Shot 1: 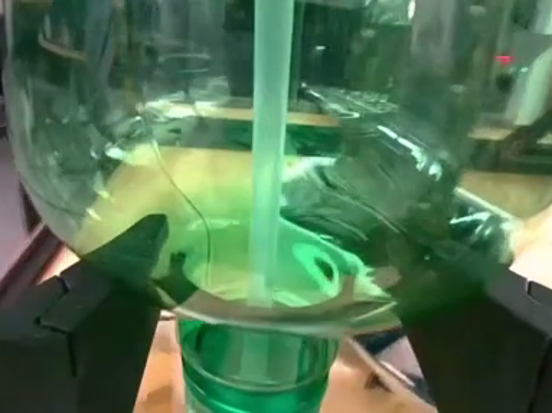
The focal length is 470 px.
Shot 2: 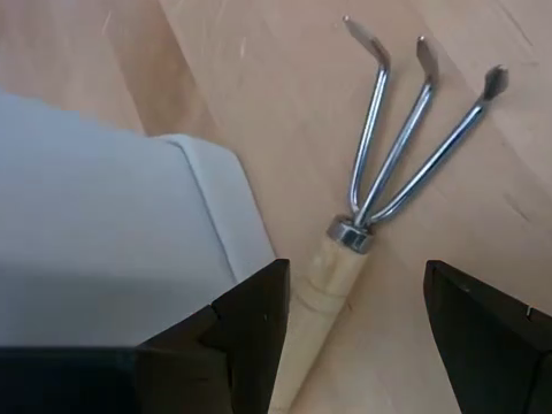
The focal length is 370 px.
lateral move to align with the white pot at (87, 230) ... left 7 centimetres
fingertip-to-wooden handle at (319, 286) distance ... 2 centimetres
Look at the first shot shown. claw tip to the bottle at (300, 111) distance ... 5 centimetres
